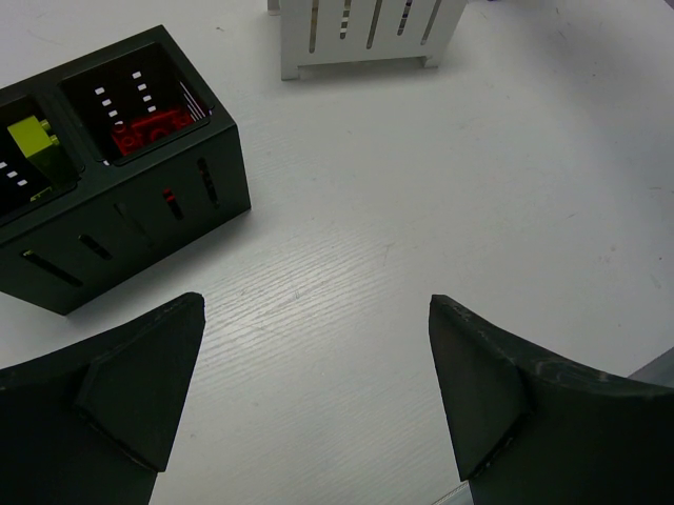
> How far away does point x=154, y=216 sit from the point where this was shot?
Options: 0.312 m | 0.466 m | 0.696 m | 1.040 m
0.312 m
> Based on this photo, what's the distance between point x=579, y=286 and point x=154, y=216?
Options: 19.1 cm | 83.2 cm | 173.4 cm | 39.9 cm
39.9 cm
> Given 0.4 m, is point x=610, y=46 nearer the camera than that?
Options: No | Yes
No
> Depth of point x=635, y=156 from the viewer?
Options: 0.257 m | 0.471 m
0.471 m
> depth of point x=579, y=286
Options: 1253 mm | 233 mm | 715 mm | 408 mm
408 mm
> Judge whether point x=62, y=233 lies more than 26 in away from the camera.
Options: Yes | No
No
